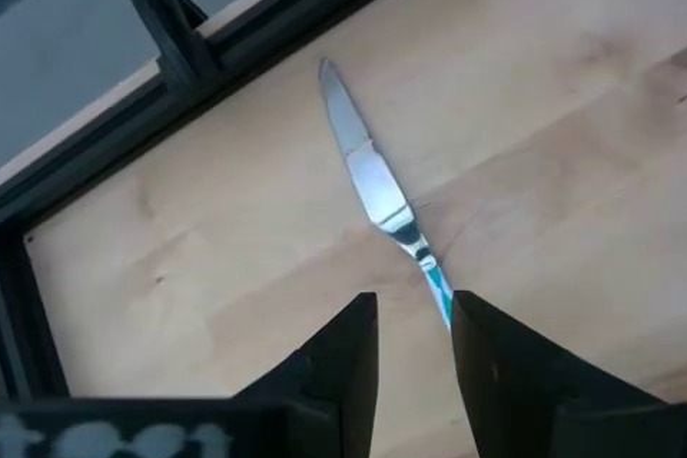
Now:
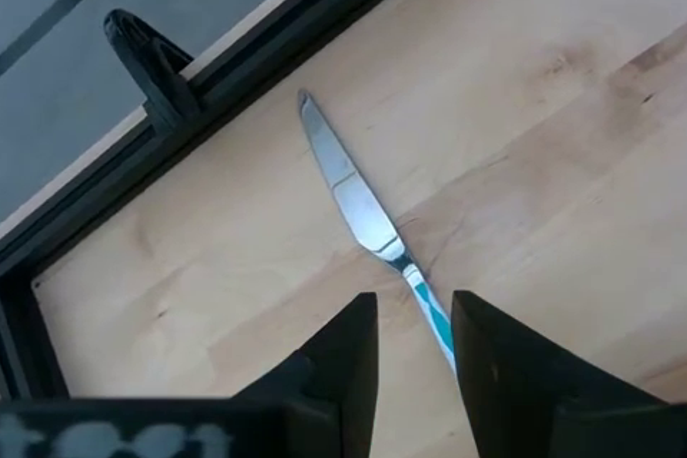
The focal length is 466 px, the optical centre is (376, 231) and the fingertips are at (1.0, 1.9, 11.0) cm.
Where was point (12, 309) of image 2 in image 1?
[2, 264]
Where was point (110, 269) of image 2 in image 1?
[109, 230]
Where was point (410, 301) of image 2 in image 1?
[421, 285]
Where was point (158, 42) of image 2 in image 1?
out of view
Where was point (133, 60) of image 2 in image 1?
[149, 10]
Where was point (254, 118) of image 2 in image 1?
[271, 82]
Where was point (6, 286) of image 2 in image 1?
out of view
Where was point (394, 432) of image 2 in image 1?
[393, 417]
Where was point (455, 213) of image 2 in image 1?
[473, 201]
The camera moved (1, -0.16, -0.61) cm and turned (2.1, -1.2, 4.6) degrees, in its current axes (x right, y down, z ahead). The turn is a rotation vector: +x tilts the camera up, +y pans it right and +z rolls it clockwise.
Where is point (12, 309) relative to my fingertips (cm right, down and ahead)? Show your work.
Same point in image 1: (2, 264)
Lens distortion: small
Without the rotation = (2, 264) rotated by (-2.1, 1.2, -4.6) degrees = (21, 310)
Parallax in x = 21 - 12 = 9 px, too small to triangulate
Depth: about 25.5 cm
Right of the camera: about -20.3 cm
Down from the camera: about 4.3 cm
From the fingertips = (right, down, depth) - fingertips = (-20.3, 4.3, 25.5) - (1.0, 1.9, 11.0) = (-21.3, 2.4, 14.5) cm
Between the fingers? no
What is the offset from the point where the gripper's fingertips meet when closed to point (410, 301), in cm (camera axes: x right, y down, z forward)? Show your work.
Same point in image 1: (421, 285)
Lens distortion: small
Without the rotation = (421, 285) rotated by (-2.1, 1.2, -4.6) degrees = (436, 298)
Parallax in x = 436 - 410 = 26 px
Pixels from centre = 436 - 376 = 60 px
Depth = (focal length * move right - pixels from centre * move ahead) / parallax = (466 * 1 - 60 * (-0.61)) / 26 = (466 - (-36.6)) / 26 = 502.6 / 26 = 19.3 cm
Right of the camera = (x - centre x) * depth / focal length = (410 - 376) * 19.3 / 466 = 1.4 cm
Down from the camera = (y - centre y) * depth / focal length = (301 - 231) * 19.3 / 466 = 2.9 cm
From the fingertips = (right, down, depth) - fingertips = (1.4, 2.9, 19.3) - (1.0, 1.9, 11.0) = (0.4, 1.0, 8.3) cm
Between the fingers? no
